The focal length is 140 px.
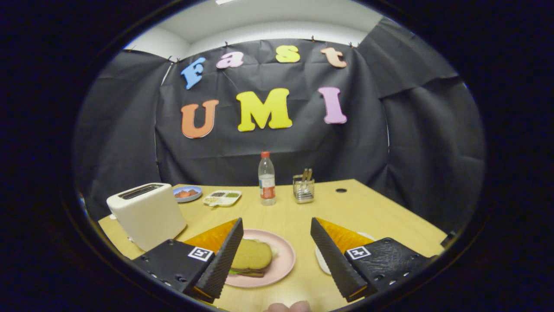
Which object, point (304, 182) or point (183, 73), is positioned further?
point (183, 73)

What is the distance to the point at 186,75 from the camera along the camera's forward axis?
2.503 feet

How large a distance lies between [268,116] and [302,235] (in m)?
0.803

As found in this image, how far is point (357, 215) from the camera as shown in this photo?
0.353 m

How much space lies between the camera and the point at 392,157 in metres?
0.788

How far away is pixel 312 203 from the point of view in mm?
503

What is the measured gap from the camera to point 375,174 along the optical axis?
2.846 feet

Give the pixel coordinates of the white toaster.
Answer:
[146,214]

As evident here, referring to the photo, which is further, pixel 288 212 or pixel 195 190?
pixel 195 190

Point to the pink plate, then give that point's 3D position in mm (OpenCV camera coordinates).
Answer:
(284, 258), at (6, 229, 207)

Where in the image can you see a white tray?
(322, 259)

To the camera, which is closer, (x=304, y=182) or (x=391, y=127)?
(x=304, y=182)

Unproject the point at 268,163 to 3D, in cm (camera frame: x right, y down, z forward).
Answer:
(-4.5, 2.1, 51.8)

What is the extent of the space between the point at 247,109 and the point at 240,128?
0.505 feet

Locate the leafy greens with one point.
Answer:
(233, 271)

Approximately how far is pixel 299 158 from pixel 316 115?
1.156 feet

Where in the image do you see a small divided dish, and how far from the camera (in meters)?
[221,196], 0.578 meters

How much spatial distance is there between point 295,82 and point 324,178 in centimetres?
80.1

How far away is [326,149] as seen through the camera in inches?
35.26

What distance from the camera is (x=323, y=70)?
0.826 meters

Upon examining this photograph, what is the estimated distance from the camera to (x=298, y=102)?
2.851ft

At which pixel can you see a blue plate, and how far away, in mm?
(187, 193), 586 mm

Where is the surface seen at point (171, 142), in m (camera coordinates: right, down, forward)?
(-0.822, -0.136, 0.792)
